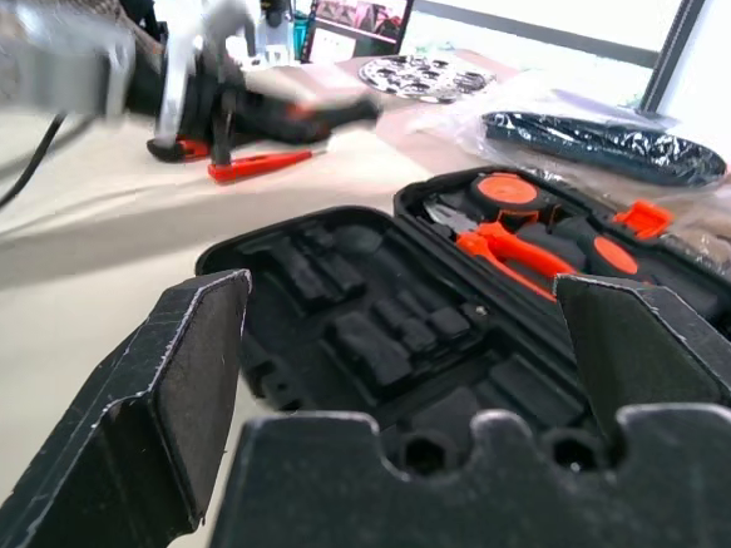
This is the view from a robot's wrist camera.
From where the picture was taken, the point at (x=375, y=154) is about 19.7 inches away.
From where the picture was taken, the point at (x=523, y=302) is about 10.9 inches away.
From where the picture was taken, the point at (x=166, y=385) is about 2.4 inches away.
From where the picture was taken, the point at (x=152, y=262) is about 13.2 inches away.
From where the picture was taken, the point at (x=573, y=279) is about 3.7 inches away.
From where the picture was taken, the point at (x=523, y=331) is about 10.4 inches away.
